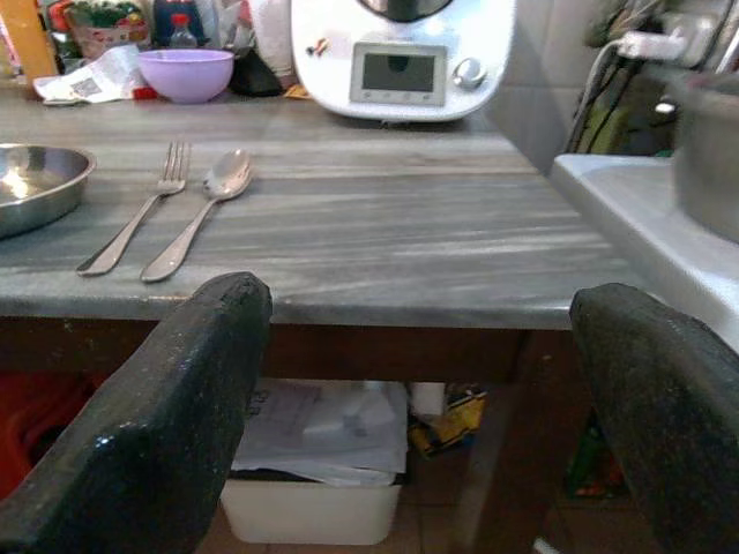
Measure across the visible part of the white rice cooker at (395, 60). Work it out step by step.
Real size ≈ 26.8 cm
Edge pixels: (295, 60), (506, 60)
Size in pixels = 506 − 295 = 211 px
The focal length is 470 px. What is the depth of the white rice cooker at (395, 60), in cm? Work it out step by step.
Distance = focal length × real size / size in pixels = 470 × 26.8 / 211 = 59.7 cm
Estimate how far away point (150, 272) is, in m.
0.287
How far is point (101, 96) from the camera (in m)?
0.694
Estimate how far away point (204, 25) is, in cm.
77.7
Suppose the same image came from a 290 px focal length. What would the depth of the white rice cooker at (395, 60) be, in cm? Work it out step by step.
Distance = focal length × real size / size in pixels = 290 × 26.8 / 211 = 36.8 cm
